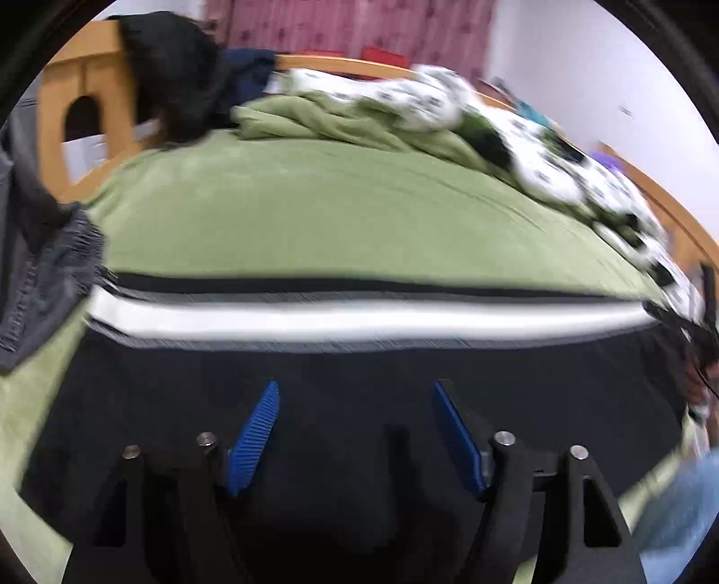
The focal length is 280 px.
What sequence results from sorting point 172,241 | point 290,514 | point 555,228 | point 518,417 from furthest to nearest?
point 555,228 → point 172,241 → point 518,417 → point 290,514

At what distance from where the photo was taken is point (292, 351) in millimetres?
184

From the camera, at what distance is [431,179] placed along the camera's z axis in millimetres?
508

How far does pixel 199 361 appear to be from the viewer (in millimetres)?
164

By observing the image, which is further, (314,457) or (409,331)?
(409,331)

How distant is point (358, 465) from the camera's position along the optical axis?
0.459ft

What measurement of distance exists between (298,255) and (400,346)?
136mm

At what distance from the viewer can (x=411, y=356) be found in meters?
0.196

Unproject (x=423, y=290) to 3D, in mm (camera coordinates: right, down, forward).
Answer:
(62, -19, 249)

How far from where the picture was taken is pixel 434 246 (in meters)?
0.315

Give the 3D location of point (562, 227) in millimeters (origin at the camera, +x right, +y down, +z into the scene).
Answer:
(518, -210, 527)

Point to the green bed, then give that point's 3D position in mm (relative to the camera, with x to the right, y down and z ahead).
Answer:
(324, 216), at (-38, -118, 326)

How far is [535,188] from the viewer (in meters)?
0.608

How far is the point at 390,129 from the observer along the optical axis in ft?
2.009

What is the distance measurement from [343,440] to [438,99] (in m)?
0.771

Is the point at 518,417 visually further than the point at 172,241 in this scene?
No

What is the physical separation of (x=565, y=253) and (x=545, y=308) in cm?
26.9

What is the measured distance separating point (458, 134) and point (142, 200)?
767 mm
